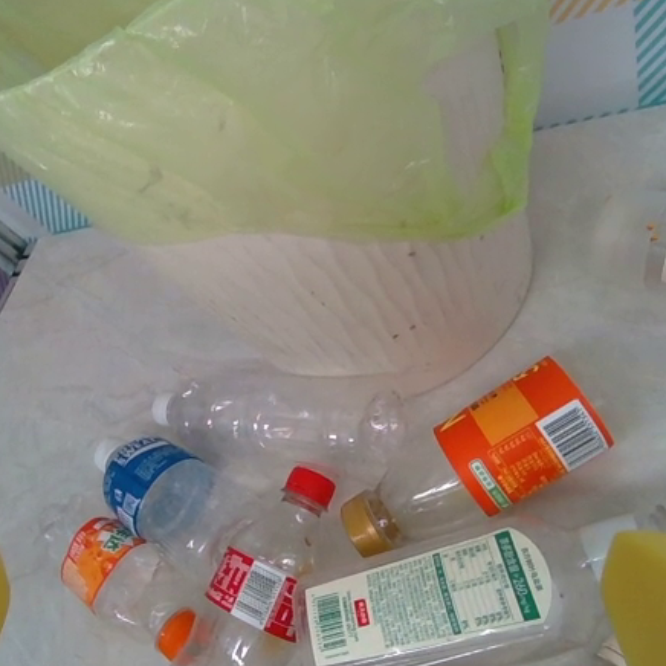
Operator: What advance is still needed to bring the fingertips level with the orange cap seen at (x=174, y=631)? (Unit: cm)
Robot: 19 centimeters more.
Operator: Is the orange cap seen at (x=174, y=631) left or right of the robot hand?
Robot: I'm going with left.
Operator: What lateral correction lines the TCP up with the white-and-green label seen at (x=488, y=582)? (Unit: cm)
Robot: Should be 9 centimeters right.
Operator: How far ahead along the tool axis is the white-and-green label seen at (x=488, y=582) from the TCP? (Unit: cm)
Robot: 13 centimeters more.
